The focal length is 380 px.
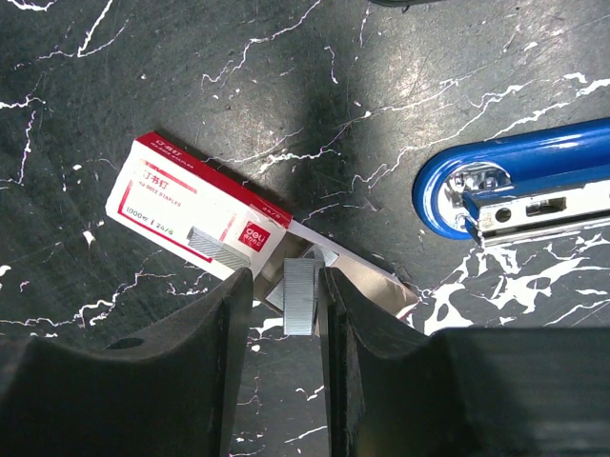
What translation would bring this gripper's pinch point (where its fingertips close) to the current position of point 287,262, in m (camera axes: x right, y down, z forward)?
(0.000, -0.004, 0.009)

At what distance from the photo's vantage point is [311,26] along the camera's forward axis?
13.3 centimetres

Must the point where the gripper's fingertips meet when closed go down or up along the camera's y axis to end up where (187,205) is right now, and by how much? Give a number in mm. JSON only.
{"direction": "up", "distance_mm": 27}

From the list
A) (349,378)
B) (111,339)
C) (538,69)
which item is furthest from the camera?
(111,339)

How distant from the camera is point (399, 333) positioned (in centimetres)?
7.9

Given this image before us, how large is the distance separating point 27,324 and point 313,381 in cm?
16.1

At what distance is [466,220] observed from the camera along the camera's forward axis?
13.1 cm

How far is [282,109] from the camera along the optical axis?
145 millimetres

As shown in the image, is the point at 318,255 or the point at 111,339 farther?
the point at 111,339

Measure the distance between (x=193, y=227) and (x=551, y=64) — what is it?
14.5 centimetres

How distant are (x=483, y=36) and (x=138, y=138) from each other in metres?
0.131

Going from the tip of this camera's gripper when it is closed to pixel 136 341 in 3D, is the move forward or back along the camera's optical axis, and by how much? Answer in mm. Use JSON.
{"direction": "back", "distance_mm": 76}

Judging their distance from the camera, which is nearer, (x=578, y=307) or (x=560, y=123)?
(x=560, y=123)

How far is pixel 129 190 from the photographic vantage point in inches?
5.81

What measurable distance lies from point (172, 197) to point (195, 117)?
3.4 centimetres

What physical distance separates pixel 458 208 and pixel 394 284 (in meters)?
0.044

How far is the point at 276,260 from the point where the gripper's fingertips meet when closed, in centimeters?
1.3

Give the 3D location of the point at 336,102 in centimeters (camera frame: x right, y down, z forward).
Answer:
(1.2, -4.9, 14.2)

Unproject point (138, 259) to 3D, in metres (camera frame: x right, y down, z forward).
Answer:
(-0.081, 0.013, 0.181)

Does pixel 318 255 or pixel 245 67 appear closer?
pixel 245 67

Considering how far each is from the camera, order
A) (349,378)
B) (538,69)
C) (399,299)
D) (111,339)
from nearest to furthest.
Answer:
(349,378) < (538,69) < (399,299) < (111,339)

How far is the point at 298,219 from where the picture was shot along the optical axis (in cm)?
16.4

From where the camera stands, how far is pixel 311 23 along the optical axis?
0.133 meters

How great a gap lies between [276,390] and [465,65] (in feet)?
0.589

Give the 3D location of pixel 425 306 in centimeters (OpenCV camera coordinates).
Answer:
(5.6, 3.5, 17.4)

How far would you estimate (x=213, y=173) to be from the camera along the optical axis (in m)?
0.152

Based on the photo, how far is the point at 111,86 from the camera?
0.488 feet
